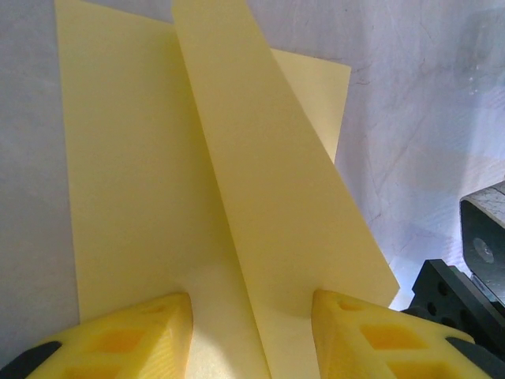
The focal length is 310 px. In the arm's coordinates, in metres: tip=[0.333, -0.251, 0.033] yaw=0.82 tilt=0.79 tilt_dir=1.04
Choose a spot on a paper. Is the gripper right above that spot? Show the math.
Paper: at (302, 237)
Spot straight below the gripper: (221, 288)
Gap right in the image ≈ 0.014 m
Gap up in the image ≈ 0.021 m
Image right, in the arm's axes = (cos(yaw), sin(yaw)) = (cos(0.82), sin(0.82)) = (0.682, 0.731)
Image up, in the arm's axes = (-sin(yaw), cos(yaw)) = (-0.731, 0.682)
Move = gap right · image right + gap up · image up = 0.014 · (0.682, 0.731) + 0.021 · (-0.731, 0.682) = (-0.006, 0.025) m
Target = tip + move = (0.333, -0.251) + (-0.006, 0.025) = (0.327, -0.226) m
Distance to move = √((-0.006)² + 0.025²) = 0.026 m
Lined up (within 0.02 m)? 0.026 ≥ 0.02, so no
